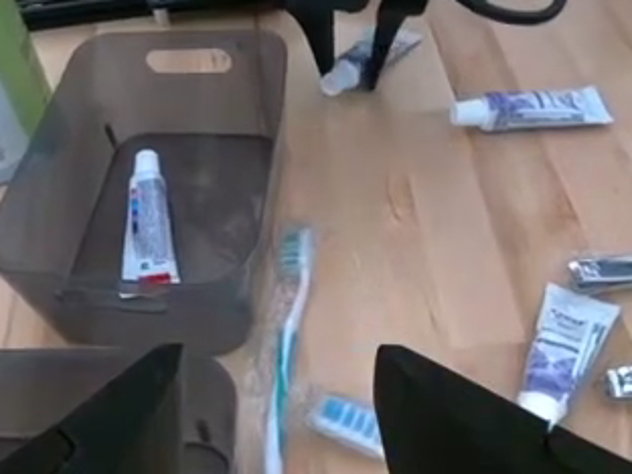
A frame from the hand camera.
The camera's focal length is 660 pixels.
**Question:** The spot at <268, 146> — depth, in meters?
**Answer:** 0.459m.

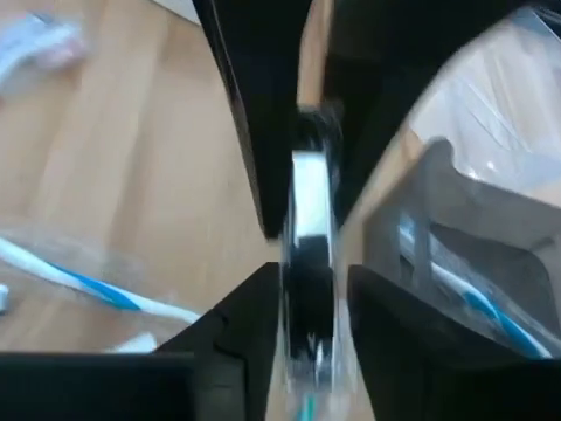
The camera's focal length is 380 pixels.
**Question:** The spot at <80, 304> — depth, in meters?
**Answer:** 0.203m.

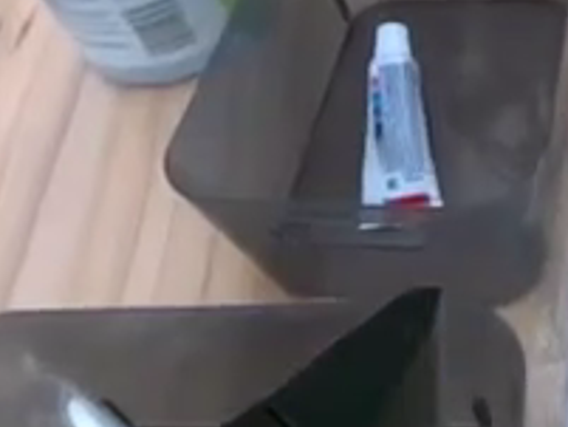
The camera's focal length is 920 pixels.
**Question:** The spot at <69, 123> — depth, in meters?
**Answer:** 0.508m.

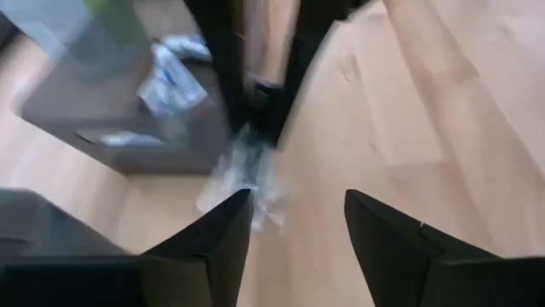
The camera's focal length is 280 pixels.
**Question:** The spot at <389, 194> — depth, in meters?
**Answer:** 0.183m.

